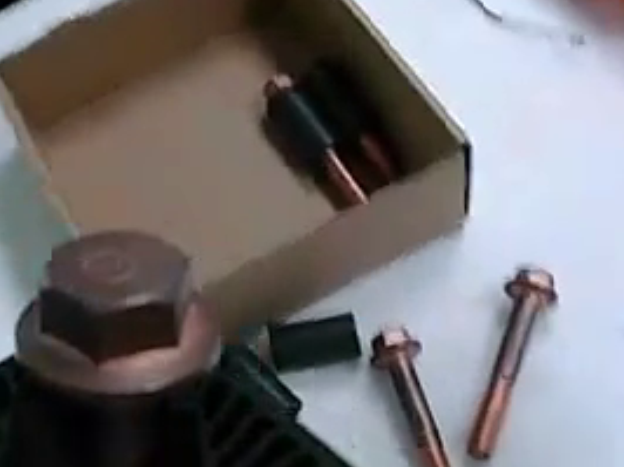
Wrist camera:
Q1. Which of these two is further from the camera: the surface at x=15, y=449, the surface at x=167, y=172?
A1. I think the surface at x=167, y=172.

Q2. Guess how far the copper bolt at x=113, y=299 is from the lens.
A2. Around 12.0 cm.

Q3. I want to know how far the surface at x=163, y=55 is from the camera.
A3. It's about 49.7 cm away.

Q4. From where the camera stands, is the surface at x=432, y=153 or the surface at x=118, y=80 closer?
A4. That would be the surface at x=432, y=153.

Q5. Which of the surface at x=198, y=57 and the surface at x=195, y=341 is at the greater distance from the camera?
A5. That would be the surface at x=198, y=57.

